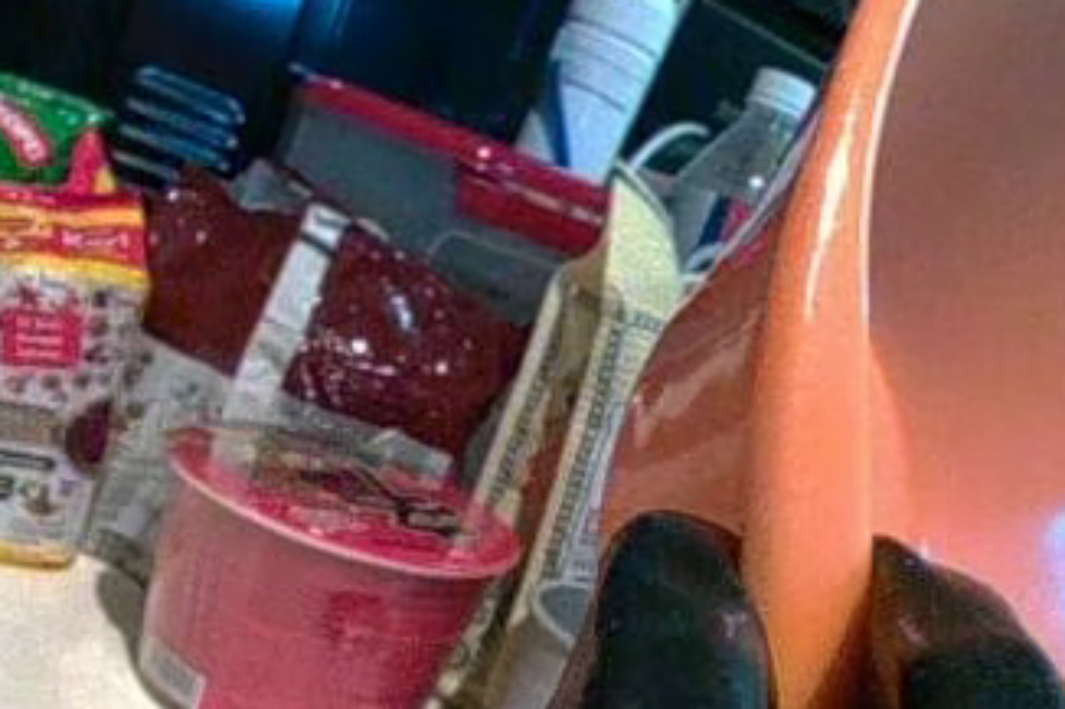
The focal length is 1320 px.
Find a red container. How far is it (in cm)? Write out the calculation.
Position in the image: (318, 579)
Endpoints: (161, 546), (450, 648)
Size in the image = sqrt((450 - 161)^2 + (648 - 546)^2) = 306 px
Real size ≈ 10.4 cm
Depth = focal length * real size / size in the image = 1320 * 10.4 / 306 = 44.9 cm
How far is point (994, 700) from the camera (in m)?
0.07
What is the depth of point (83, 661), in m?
0.46
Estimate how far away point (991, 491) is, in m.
0.23
